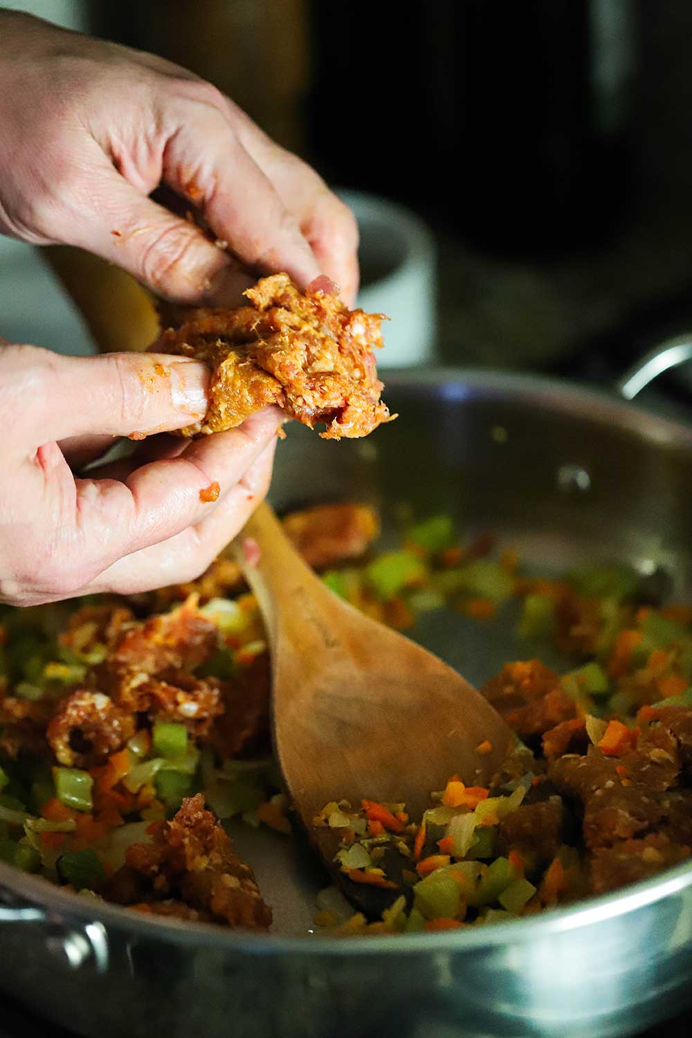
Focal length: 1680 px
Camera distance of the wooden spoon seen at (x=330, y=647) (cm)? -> 52.0 cm
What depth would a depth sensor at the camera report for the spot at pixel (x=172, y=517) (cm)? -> 44.5 cm
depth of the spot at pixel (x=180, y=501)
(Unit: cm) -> 44.6 cm
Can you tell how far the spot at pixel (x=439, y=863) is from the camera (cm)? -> 44.6 cm
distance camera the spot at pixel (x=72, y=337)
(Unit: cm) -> 68.2 cm
